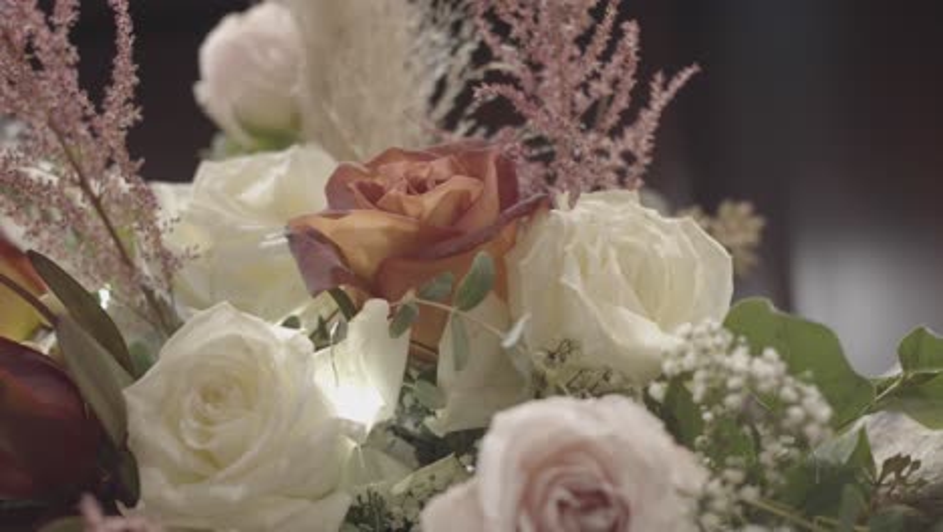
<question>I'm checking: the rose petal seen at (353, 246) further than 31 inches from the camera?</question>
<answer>No.</answer>
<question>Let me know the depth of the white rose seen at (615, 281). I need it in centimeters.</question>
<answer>Around 55.8 centimeters.</answer>
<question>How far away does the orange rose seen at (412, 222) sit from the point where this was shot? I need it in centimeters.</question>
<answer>Around 57.5 centimeters.</answer>
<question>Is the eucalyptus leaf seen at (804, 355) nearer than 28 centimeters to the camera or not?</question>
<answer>No.</answer>
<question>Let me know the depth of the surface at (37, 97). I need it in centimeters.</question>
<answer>Around 57.7 centimeters.</answer>
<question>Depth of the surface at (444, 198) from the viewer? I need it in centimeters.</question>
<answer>Around 57.7 centimeters.</answer>
